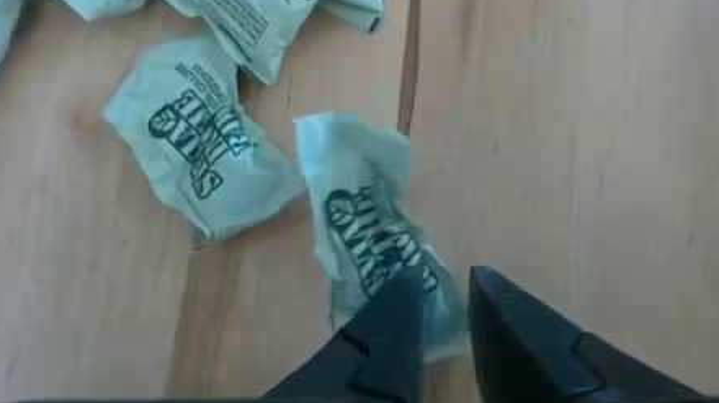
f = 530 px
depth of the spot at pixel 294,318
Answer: 115 millimetres
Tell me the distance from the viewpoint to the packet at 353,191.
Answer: 107 millimetres
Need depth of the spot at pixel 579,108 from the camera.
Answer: 118 millimetres
